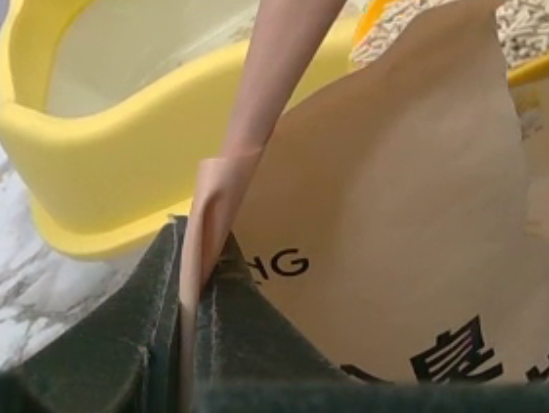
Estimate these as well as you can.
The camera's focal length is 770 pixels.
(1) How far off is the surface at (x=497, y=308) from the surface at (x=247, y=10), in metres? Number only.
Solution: 0.481
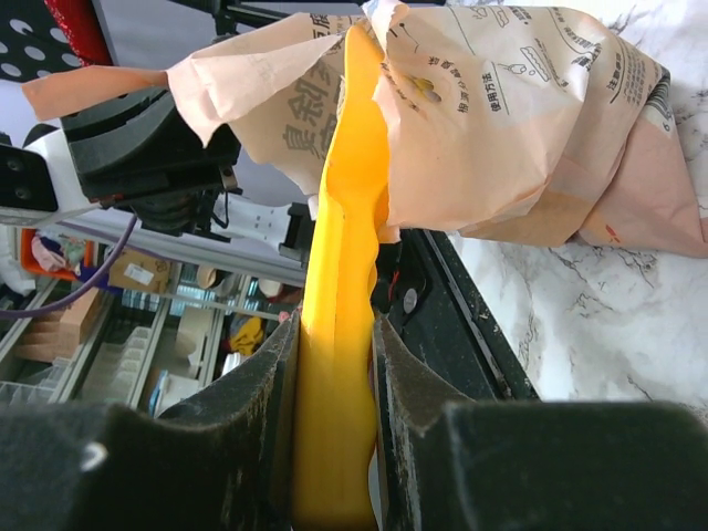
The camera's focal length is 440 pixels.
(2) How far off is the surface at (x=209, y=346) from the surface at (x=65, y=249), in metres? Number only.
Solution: 0.914
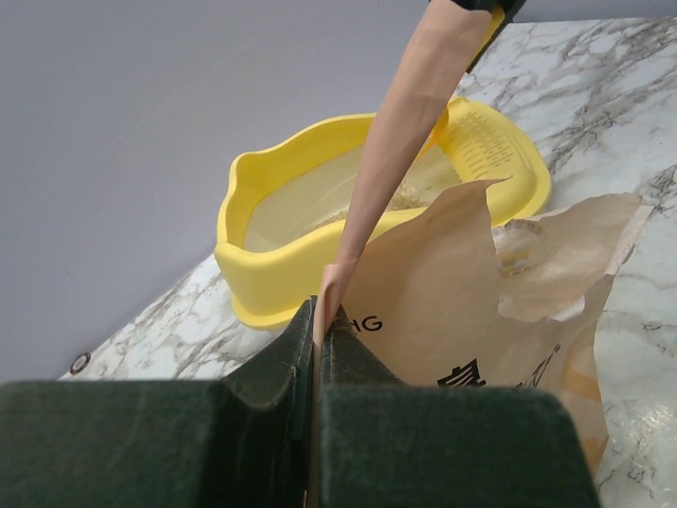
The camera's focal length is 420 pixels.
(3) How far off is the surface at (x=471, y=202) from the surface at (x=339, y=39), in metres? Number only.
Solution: 0.676
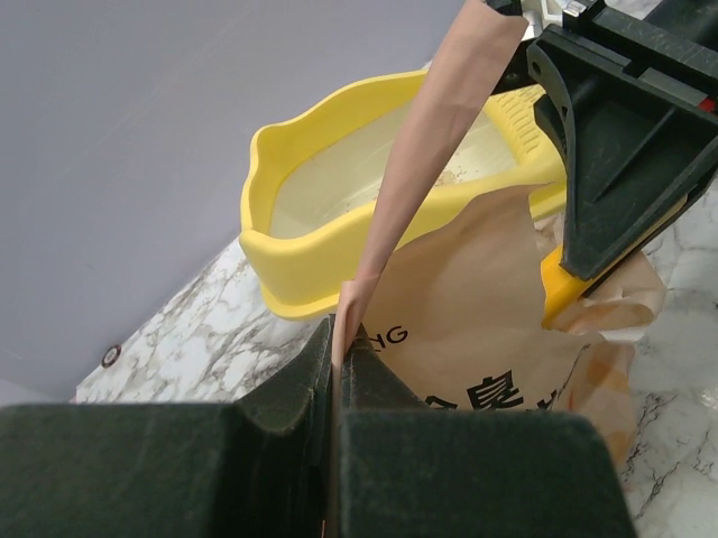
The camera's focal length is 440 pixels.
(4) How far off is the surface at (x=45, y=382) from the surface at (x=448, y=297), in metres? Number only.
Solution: 0.783
